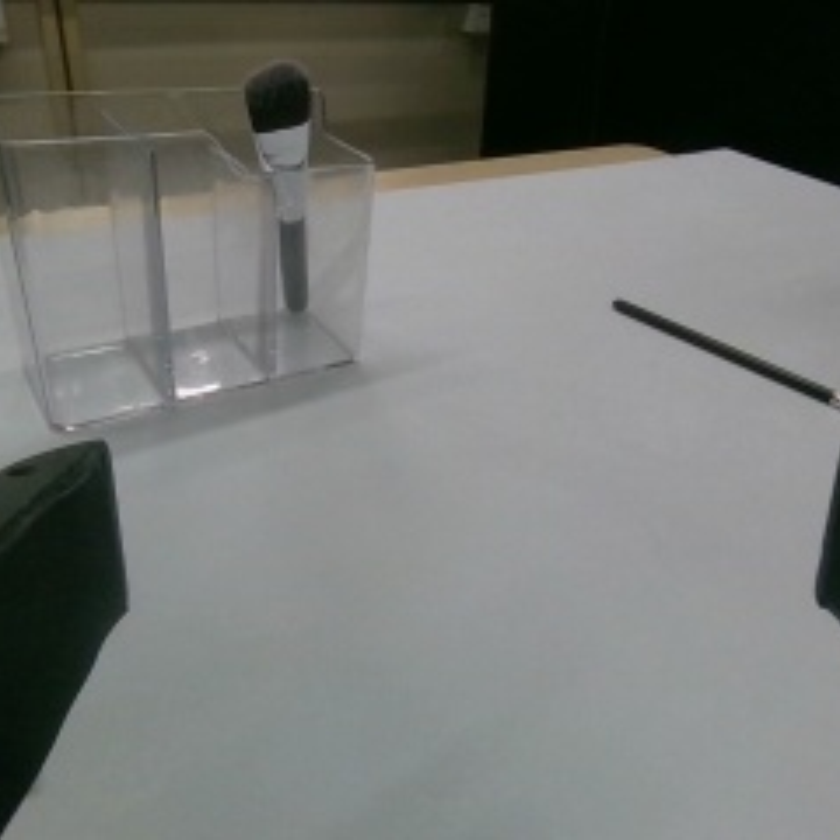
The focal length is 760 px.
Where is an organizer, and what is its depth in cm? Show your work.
Pixel: (162, 323)
Endpoints: (6, 267), (369, 192)
Span in pixels = √((369 - 6)² + (267 - 192)²) = 371 px
Physical span ≈ 12.7 cm
Depth = focal length × physical span / span in pixels = 760 × 12.7 / 371 = 26.0 cm
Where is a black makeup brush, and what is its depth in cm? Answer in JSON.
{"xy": [278, 96], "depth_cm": 23.5}
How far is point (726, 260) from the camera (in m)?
0.47
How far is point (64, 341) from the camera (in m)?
0.25
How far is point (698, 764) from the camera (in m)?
0.18
